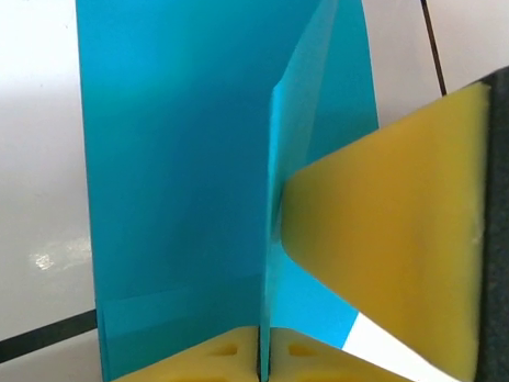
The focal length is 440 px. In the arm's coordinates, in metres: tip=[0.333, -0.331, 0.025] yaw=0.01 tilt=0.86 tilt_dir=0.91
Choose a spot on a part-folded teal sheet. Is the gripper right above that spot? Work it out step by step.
Part-folded teal sheet: pixel (227, 72)
Spot straight below the gripper: (225, 338)
Error right in the image: about -0.001 m
Error up in the image: about 0.068 m
Image right, in the arm's axes = (cos(yaw), sin(yaw)) = (cos(0.01), sin(0.01)) = (1.000, 0.010)
Image up, in the arm's axes = (-sin(yaw), cos(yaw)) = (-0.010, 1.000)
Move = error right * image right + error up * image up = -0.001 * (1.000, 0.010) + 0.068 * (-0.010, 1.000) = (-0.002, 0.068) m
Goal = tip + move = (0.333, -0.331) + (-0.002, 0.068) = (0.331, -0.263) m
Distance to move = sqrt((-0.002)^2 + 0.068^2) = 0.068 m
Lined up (within 0.02 m)? 0.068 >= 0.02, so no
